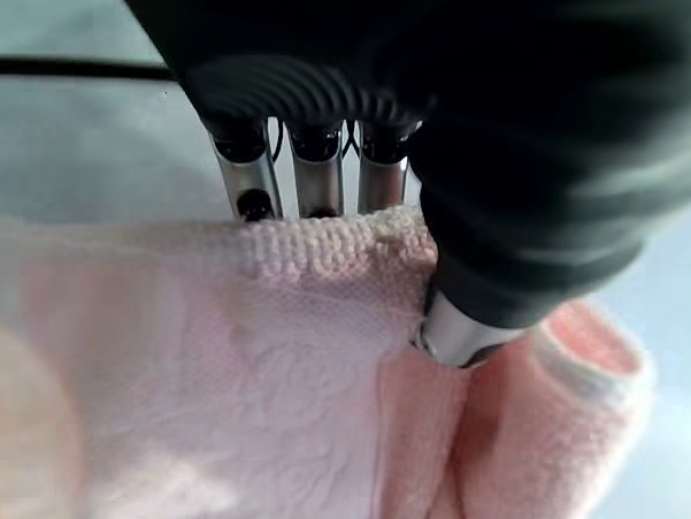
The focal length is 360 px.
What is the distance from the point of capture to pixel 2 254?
0.534 feet

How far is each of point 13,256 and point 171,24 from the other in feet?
0.491

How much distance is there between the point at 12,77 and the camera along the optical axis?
18.4 cm

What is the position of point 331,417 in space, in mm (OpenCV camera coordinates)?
(-6, 70, 158)

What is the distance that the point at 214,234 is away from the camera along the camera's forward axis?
0.146m

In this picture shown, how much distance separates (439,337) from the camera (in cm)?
12.2

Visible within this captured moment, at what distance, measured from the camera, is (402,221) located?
0.139 meters

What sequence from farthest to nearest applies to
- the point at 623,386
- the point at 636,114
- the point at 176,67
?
the point at 623,386, the point at 176,67, the point at 636,114

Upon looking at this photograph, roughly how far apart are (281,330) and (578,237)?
11.2 centimetres

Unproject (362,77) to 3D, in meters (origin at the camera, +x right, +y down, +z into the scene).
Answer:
(0.003, -0.032, 0.066)

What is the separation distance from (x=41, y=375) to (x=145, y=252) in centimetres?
7.5

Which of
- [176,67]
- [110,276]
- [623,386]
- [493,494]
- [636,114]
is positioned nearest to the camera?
[636,114]

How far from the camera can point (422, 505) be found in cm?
15.7

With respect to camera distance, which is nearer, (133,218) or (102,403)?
(102,403)

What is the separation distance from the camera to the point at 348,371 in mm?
150

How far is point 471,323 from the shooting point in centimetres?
10.5

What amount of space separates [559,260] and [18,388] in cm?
21.3

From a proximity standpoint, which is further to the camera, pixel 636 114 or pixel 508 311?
pixel 508 311

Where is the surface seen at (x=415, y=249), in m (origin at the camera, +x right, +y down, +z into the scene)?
(0.026, -0.004, 0.132)

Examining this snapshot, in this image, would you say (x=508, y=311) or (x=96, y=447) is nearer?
(x=508, y=311)

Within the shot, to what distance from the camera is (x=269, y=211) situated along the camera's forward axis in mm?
159

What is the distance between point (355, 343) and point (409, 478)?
7.0cm

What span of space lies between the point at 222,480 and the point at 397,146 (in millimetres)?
162
